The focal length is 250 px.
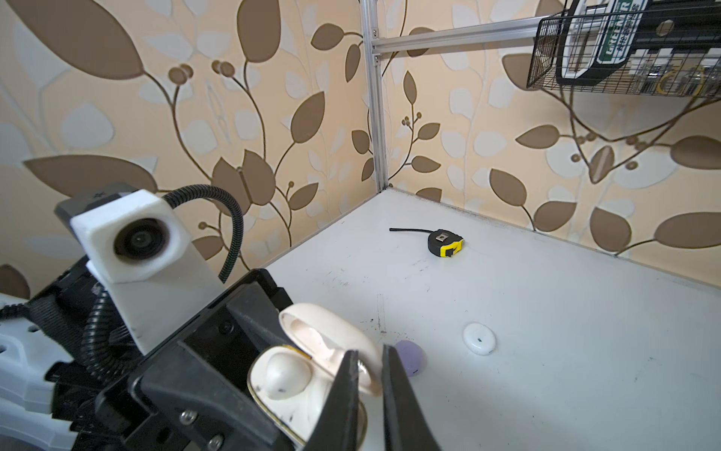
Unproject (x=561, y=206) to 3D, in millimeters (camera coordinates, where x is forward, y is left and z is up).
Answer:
(602, -466, 31)

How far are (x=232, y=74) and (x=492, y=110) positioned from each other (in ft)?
1.969

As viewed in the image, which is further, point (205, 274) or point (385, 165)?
point (385, 165)

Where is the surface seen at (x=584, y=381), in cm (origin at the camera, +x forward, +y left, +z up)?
(35.8, -30.9, -21.3)

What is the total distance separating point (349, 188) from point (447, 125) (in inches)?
14.38

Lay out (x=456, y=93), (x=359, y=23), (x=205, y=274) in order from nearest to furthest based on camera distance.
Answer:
(x=205, y=274), (x=456, y=93), (x=359, y=23)

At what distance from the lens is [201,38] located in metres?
0.477

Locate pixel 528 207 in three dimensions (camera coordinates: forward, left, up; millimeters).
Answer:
(654, -419, 32)

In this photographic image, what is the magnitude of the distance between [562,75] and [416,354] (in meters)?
0.469

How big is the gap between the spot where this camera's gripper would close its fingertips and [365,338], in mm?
11

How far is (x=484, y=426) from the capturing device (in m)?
0.330

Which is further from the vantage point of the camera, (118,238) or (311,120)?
(311,120)

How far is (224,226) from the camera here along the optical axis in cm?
61.1

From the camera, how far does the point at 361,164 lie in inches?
35.32

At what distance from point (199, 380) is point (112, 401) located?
0.058 meters

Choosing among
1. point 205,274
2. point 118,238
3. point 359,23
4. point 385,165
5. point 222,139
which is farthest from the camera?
point 385,165

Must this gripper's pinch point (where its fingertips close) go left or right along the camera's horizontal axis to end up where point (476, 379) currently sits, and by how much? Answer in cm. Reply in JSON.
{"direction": "right", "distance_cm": 16.4}

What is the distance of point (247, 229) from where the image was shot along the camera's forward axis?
0.654 metres

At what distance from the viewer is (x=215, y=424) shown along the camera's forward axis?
0.430 feet

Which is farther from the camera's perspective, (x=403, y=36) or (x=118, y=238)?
(x=403, y=36)

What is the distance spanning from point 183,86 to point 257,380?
565mm

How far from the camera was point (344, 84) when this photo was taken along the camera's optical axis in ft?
2.434

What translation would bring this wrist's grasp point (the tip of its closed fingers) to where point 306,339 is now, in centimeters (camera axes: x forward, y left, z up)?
(2.4, 2.9, -0.2)

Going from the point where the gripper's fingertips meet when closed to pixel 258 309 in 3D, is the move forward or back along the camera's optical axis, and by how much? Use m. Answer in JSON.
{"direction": "forward", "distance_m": 0.052}

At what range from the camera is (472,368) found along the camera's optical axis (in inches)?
15.34

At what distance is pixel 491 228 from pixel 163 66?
2.568 feet

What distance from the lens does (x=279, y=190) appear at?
0.689 meters
